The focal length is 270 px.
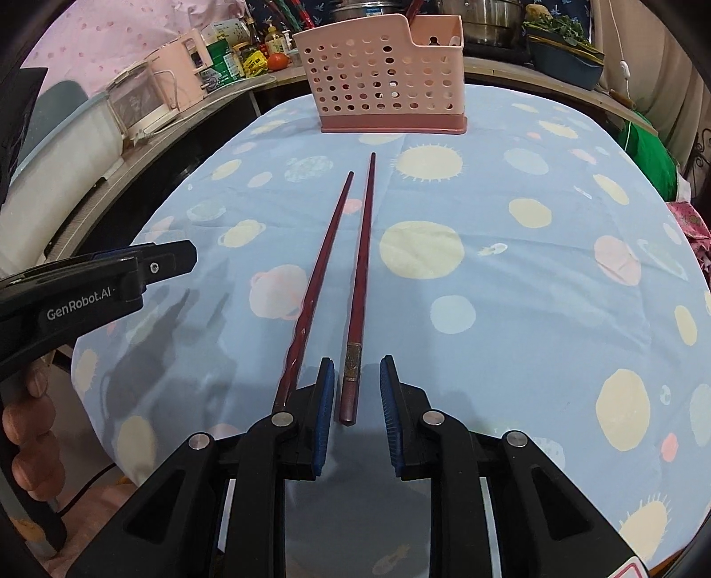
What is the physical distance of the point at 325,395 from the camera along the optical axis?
0.095 metres

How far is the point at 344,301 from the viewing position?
157 mm

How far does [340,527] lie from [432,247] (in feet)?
0.533

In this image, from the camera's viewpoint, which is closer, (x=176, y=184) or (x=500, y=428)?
(x=500, y=428)

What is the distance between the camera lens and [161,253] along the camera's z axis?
11.2cm

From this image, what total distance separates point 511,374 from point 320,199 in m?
0.190

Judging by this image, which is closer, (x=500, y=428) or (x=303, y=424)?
(x=303, y=424)

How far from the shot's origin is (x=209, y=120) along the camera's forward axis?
51.1 cm

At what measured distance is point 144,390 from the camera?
14.6 centimetres

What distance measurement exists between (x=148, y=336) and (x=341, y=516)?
19.1cm

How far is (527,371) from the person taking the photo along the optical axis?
0.113 m

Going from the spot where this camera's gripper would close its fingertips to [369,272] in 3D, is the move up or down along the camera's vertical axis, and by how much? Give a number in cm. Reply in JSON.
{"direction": "up", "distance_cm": 5.2}

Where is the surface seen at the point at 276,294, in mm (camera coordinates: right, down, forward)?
(-51, -3, 169)

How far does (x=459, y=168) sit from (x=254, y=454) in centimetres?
24.5

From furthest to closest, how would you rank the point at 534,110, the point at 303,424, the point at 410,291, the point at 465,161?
the point at 534,110
the point at 465,161
the point at 410,291
the point at 303,424

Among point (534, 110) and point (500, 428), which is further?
point (534, 110)

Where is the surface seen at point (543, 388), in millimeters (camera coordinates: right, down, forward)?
(90, 43, 107)

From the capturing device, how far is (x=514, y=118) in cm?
27.0

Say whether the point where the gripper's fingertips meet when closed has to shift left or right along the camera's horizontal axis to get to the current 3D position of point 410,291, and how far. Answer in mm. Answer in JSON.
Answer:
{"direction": "right", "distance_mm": 29}

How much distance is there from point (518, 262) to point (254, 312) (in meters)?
0.167

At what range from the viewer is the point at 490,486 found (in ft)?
0.203

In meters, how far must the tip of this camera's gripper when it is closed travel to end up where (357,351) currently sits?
0.012

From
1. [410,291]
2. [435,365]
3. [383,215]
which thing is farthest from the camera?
[383,215]

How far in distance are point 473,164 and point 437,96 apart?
0.096m

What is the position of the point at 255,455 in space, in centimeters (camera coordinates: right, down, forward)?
(-2.7, 4.1, 6.0)

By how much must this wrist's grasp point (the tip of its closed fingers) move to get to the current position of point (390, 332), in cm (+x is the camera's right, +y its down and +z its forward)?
(1.6, -1.9, 1.1)

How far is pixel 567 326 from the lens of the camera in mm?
119
